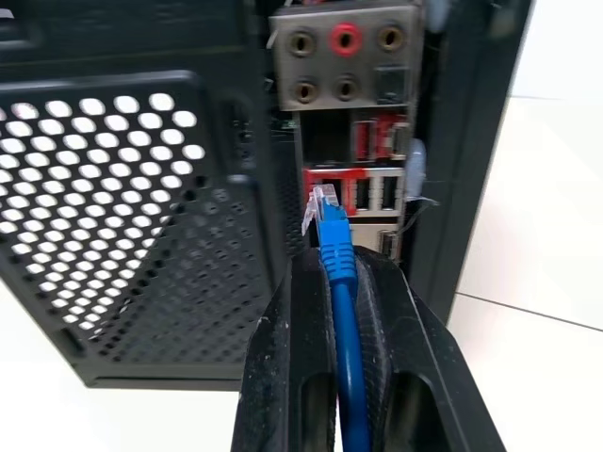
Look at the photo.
depth of the point at (379, 424)
Answer: 62 mm.
Which is farther out, the point at (466, 398) or the port at (332, 184)?
Answer: The port at (332, 184).
Tell me the distance from the viewpoint to the point at (499, 95).
Answer: 93 mm.
Could you estimate how far the point at (298, 42) is from the camera?
Answer: 91 mm.
Estimate the distance from the camera to the point at (119, 124).
Answer: 108 mm.
How much more remote from the camera is the point at (90, 156) than the point at (384, 60)?
Answer: 22 mm.
